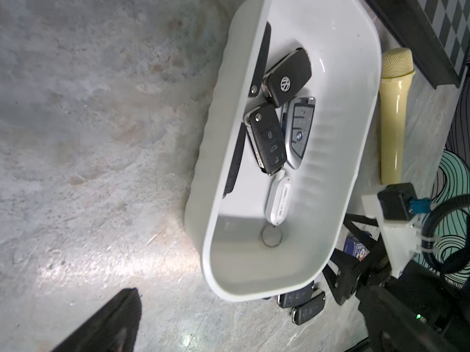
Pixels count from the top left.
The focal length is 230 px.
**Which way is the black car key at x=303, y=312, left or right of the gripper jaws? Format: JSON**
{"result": "right"}

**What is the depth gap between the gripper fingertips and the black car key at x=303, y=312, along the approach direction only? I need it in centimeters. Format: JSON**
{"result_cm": 14.3}

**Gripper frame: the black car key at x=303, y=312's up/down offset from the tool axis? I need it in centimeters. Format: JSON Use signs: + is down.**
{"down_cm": 23.5}

